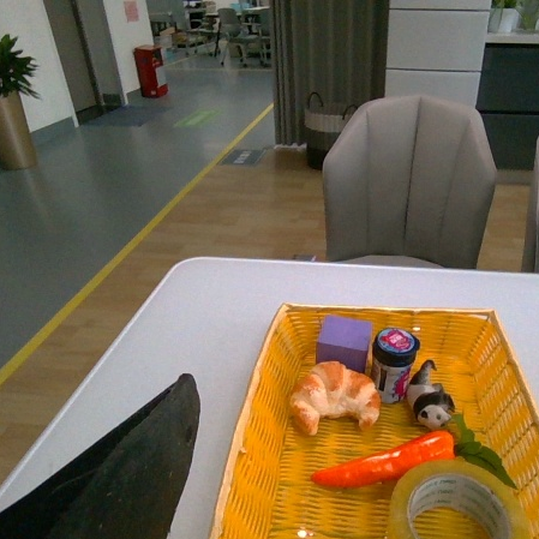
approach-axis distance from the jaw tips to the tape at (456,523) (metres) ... 0.19
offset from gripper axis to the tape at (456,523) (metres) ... 0.09 to the right, 0.32 down
